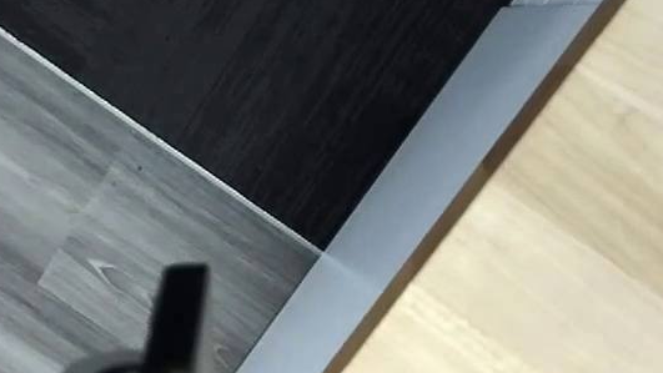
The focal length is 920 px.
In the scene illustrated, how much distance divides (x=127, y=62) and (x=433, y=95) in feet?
1.286

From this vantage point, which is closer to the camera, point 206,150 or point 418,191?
point 418,191

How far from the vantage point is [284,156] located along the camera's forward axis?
1.173m

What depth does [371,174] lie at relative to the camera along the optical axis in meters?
1.168

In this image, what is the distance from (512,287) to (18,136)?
102.6 cm

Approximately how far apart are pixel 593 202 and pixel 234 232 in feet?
3.076

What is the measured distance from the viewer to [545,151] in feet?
0.952

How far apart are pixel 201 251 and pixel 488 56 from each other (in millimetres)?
555

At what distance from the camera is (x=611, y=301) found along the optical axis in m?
0.297

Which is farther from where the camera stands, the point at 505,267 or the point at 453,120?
the point at 453,120

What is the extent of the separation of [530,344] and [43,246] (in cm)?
103.5

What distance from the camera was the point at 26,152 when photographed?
120.6 centimetres

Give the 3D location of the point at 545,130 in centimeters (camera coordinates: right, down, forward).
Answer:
(6.6, -1.7, 28.9)

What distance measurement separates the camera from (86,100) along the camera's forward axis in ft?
3.891

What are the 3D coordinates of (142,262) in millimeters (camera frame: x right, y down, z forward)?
(-255, 103, 1222)

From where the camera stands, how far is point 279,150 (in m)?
1.172

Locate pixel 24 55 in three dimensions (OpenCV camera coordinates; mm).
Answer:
(-401, -171, 1181)

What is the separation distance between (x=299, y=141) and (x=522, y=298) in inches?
34.63

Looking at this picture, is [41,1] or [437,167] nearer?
[437,167]

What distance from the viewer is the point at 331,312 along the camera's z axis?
2.159ft

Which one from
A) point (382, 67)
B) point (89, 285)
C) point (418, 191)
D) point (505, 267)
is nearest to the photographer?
point (505, 267)

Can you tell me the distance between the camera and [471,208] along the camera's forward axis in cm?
29.5

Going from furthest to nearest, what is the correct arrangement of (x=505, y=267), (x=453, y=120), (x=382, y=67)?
(x=382, y=67)
(x=453, y=120)
(x=505, y=267)
